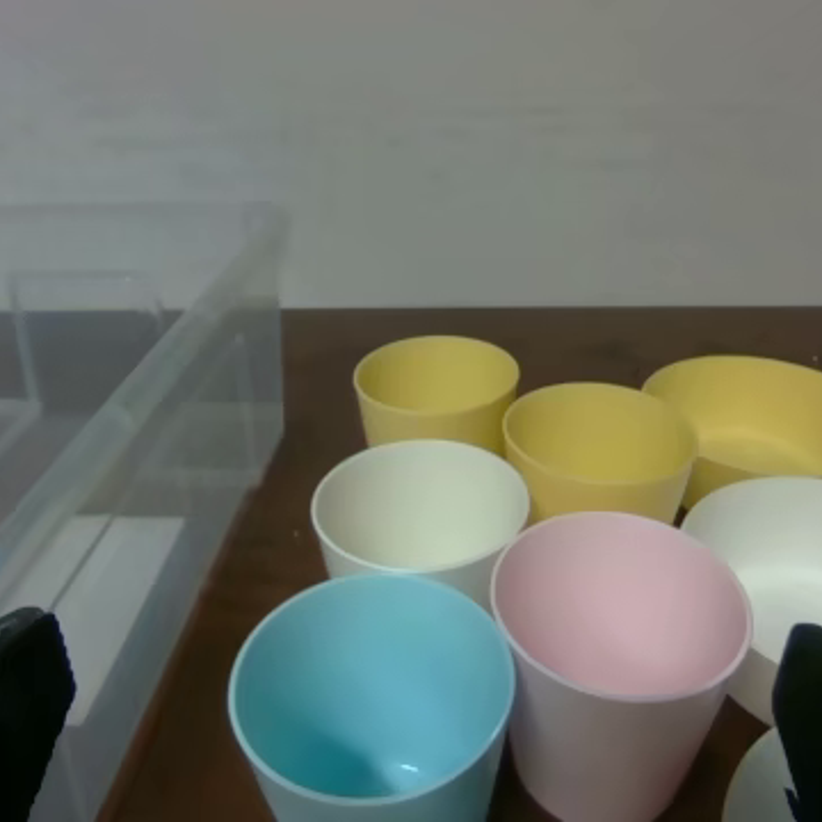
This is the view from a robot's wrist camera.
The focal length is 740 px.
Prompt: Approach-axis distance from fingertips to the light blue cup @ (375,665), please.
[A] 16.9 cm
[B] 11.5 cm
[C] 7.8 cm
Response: B

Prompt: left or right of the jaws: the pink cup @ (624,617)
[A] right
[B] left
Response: A

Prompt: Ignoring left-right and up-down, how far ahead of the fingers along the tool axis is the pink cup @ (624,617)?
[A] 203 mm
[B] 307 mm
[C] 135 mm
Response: C

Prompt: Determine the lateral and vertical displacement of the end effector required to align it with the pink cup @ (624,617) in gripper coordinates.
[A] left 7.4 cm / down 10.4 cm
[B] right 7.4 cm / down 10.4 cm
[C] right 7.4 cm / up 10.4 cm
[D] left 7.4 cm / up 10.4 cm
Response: B

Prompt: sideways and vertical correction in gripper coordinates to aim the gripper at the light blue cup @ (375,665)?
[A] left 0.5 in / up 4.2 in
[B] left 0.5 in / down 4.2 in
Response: B

